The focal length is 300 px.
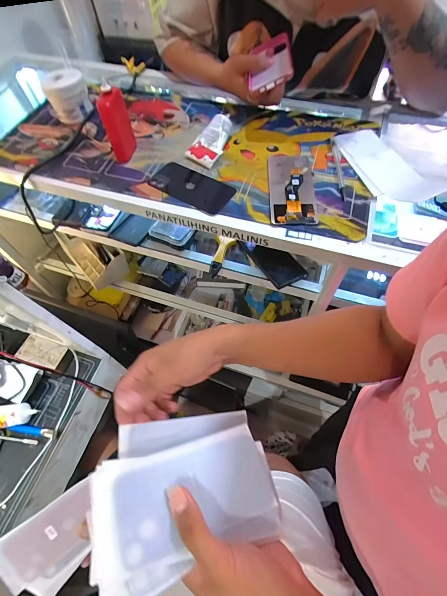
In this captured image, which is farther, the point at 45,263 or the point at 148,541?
the point at 45,263

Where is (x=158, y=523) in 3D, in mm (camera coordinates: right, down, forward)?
(-55, 192, 256)

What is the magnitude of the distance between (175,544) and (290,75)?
0.598 metres

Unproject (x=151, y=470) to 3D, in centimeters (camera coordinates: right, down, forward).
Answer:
(-6.7, 15.9, 27.7)

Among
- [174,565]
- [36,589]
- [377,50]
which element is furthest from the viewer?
[377,50]

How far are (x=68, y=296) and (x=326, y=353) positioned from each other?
101.4 cm

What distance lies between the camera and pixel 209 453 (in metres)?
0.302

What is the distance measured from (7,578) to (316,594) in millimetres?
412

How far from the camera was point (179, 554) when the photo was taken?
0.816 feet

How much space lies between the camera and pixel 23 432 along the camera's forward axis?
1.898 feet

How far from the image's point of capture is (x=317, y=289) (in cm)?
61.3

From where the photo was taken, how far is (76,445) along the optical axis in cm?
64.0

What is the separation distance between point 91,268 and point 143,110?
1.562 ft

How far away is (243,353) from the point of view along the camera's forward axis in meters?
0.377

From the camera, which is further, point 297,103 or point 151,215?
point 297,103

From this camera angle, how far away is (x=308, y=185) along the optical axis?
1.571 feet

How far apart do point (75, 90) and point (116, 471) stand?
23.91 inches

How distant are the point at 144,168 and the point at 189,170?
0.076 meters

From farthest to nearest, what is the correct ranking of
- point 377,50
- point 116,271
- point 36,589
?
point 116,271
point 377,50
point 36,589

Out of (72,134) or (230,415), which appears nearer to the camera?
(230,415)

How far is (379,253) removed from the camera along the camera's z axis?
41.5 cm

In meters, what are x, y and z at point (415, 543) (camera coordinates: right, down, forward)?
(0.150, 0.192, 0.235)

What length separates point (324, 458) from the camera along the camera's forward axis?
1.130 meters
